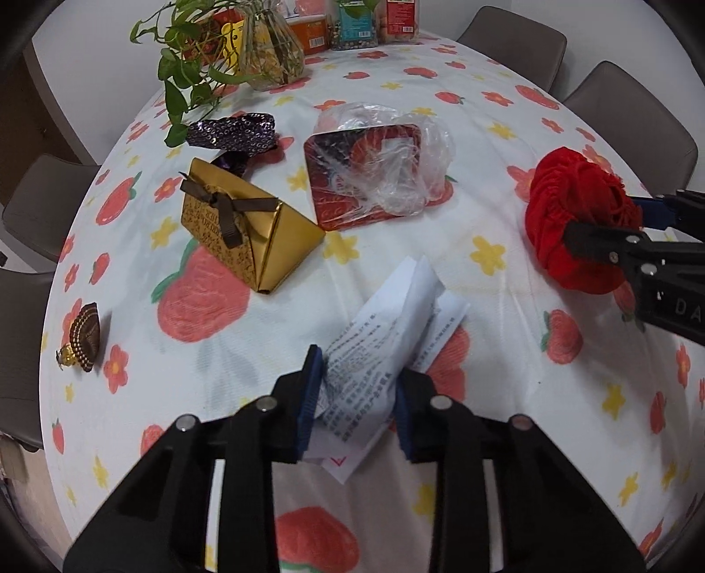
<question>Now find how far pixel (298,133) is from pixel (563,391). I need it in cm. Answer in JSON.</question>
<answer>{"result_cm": 28.5}</answer>
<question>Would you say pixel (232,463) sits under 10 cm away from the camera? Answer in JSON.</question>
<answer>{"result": true}</answer>
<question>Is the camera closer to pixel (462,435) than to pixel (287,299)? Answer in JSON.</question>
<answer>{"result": true}</answer>
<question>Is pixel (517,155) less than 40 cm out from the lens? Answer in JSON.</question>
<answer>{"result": true}</answer>
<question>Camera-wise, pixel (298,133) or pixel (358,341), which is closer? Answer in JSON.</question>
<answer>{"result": "pixel (358,341)"}</answer>
